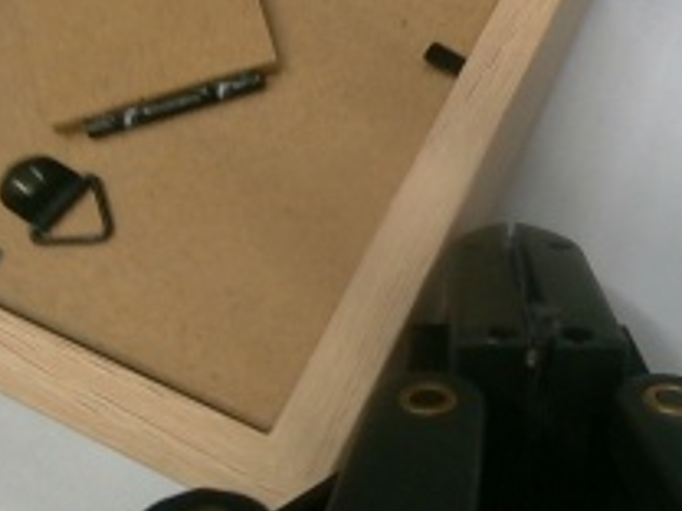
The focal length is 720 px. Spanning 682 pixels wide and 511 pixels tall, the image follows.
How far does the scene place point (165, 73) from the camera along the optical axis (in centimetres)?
11.3

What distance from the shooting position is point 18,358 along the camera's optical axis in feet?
0.320

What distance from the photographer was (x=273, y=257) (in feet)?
0.333

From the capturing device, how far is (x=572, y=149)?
0.130 metres

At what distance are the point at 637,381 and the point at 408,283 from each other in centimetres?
2.7

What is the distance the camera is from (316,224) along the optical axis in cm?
10.2

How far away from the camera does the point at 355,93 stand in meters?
0.110

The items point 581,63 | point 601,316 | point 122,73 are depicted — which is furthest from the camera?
point 581,63

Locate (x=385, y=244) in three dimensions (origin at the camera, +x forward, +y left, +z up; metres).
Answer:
(0.085, -0.005, 0.001)

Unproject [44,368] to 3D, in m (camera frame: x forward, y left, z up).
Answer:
(0.097, 0.037, -0.014)

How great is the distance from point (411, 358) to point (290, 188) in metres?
0.035

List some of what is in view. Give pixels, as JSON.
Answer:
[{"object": "hanger", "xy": [54, 204]}]

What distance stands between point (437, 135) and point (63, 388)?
5.7cm

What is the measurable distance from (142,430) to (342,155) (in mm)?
45

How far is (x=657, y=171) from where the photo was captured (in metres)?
0.125

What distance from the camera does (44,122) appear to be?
4.57 inches

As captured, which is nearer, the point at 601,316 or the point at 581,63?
the point at 601,316

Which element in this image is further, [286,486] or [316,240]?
[316,240]
